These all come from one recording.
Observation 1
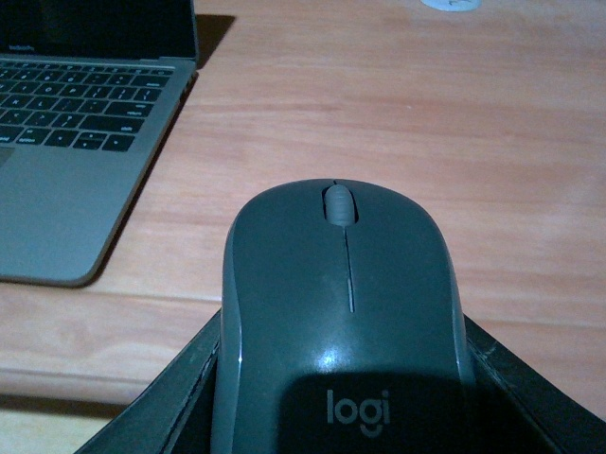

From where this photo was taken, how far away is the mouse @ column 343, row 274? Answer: 7.9cm
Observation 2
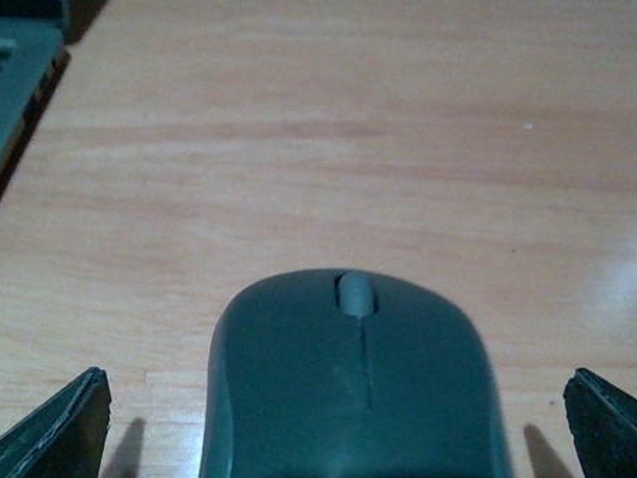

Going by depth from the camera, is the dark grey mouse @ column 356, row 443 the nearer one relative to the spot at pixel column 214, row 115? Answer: yep
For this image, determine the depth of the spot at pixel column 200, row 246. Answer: 15.9cm
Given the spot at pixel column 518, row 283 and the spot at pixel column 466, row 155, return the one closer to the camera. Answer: the spot at pixel column 518, row 283
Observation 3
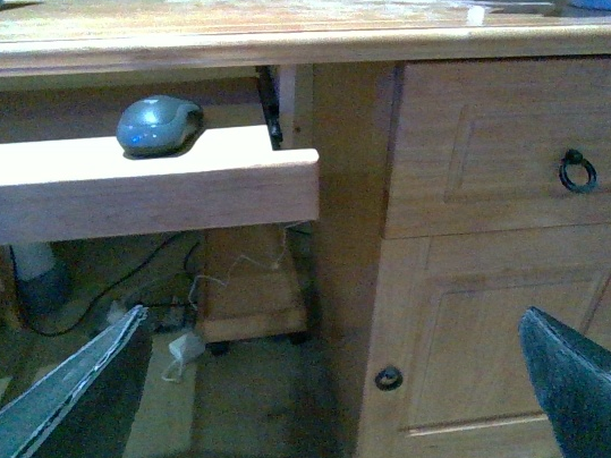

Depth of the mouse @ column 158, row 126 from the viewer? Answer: 31.9cm
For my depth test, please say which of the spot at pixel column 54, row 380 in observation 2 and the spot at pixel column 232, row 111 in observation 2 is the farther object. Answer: the spot at pixel column 232, row 111 in observation 2
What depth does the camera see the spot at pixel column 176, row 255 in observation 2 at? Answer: 15.6cm
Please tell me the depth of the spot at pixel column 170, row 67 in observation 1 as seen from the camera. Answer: 30.1cm
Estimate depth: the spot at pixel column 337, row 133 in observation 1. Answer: 27.2cm
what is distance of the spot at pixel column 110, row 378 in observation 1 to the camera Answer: 15.5cm
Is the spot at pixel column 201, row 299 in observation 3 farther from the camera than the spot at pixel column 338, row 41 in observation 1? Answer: yep
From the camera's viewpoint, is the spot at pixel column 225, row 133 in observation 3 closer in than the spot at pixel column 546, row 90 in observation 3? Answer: yep
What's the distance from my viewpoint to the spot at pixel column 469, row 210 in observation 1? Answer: 22.8cm
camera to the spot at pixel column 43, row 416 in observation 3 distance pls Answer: 6.6cm
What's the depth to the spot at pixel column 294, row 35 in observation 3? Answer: 38.8cm
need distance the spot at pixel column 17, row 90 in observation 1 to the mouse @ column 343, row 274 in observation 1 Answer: 31.7cm
